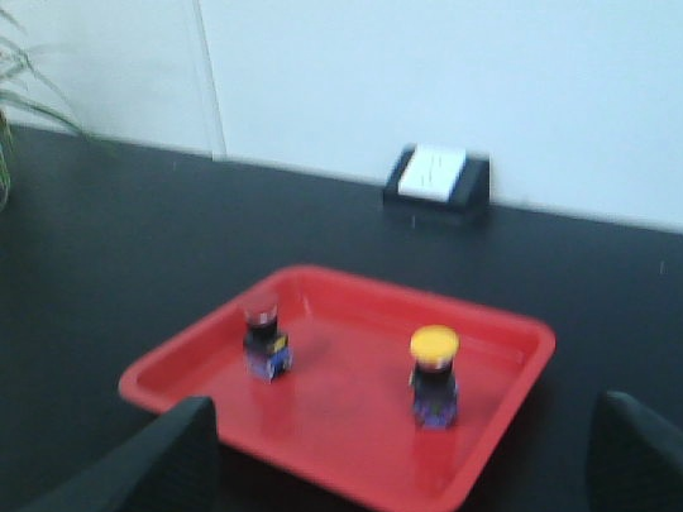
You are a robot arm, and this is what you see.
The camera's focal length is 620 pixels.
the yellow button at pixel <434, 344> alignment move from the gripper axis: Right 1.2 in, down 6.0 in.
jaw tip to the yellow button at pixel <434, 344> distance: 14.7 in.
